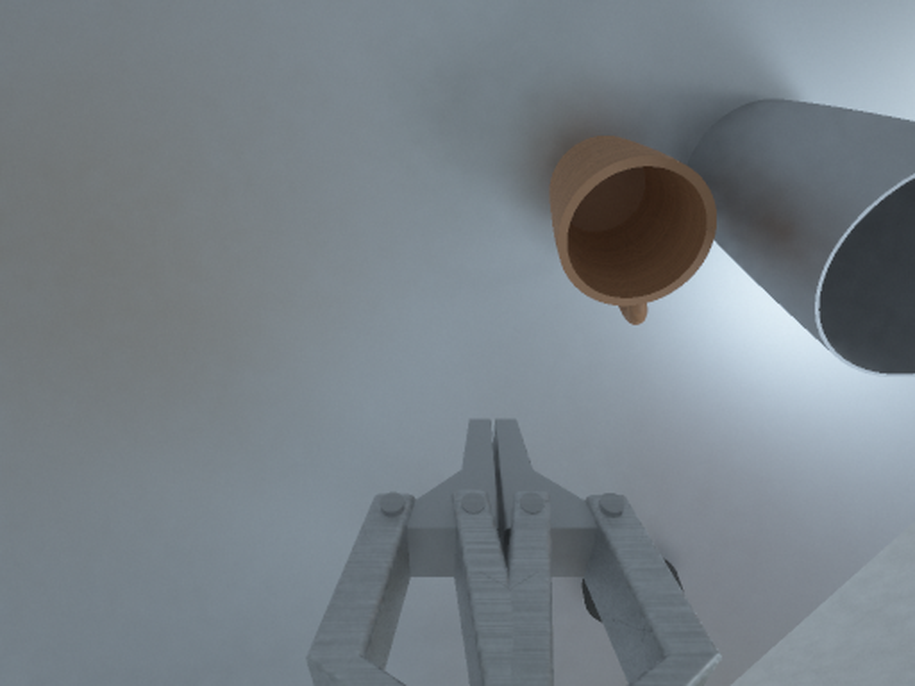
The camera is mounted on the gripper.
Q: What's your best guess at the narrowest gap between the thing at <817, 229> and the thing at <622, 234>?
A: 1.1 cm.
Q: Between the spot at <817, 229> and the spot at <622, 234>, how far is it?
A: 13.3 cm.
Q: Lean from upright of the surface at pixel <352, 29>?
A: 90 deg.
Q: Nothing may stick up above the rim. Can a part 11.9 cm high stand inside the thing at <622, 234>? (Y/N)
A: N.
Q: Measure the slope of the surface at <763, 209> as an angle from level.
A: 89 deg.
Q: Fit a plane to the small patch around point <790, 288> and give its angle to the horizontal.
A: 90 deg.
